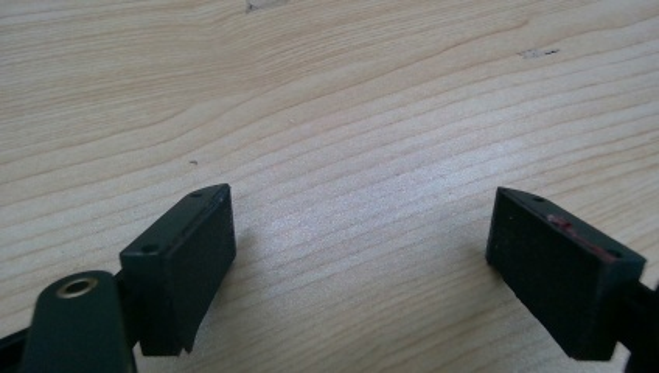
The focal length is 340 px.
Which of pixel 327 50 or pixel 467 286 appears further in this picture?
pixel 327 50

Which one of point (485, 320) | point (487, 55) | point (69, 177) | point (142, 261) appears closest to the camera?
point (142, 261)

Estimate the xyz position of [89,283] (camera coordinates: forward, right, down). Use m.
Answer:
(0.062, -0.045, 0.018)

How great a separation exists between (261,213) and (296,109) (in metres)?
0.045

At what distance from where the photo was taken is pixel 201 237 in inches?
2.87

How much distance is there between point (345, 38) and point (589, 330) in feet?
0.445

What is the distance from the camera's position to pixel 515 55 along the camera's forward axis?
0.483ft

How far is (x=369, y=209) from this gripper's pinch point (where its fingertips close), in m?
0.004

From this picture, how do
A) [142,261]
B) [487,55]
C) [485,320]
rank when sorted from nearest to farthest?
[142,261] → [485,320] → [487,55]

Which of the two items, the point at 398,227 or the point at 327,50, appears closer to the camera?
the point at 398,227

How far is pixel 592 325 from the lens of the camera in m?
0.061

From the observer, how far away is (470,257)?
0.107 metres

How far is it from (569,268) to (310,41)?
0.130m

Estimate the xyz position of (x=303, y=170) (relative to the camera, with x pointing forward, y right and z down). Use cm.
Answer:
(12.1, -0.9, -0.6)

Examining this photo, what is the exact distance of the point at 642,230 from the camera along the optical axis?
0.110 meters

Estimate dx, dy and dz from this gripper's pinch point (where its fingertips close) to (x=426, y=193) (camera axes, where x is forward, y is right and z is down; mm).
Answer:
(3, 24, -5)

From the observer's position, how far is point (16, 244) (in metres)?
0.108

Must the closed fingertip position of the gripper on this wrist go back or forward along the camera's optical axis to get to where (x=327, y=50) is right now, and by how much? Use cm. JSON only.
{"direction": "forward", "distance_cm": 3.4}

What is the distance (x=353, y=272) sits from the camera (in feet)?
0.343

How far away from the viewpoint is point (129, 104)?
5.25 inches

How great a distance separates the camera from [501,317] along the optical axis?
99 millimetres

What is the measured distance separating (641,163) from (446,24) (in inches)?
3.77

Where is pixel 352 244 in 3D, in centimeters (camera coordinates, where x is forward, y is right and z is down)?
(10.9, 0.7, 1.9)

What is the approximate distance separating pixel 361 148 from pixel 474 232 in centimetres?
4.8

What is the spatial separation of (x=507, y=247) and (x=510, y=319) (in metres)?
0.029

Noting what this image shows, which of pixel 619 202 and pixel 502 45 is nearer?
pixel 619 202

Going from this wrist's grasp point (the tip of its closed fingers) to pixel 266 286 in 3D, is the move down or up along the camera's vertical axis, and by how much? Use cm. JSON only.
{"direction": "down", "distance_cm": 2.3}
